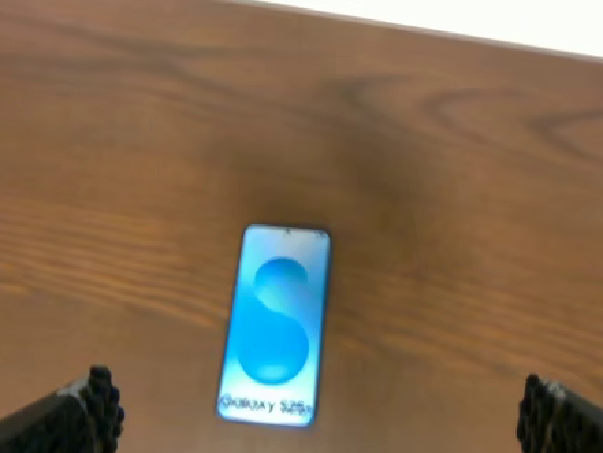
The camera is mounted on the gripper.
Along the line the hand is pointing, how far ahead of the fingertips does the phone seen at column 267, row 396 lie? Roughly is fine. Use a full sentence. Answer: Along the gripper's pointing direction, the phone lies ahead of the fingertips by 7 in.
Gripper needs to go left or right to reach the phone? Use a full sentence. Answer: To center on the phone, the arm must translate left.
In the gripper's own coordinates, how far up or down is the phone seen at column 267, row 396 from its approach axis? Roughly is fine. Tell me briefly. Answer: Shift 7 in down.
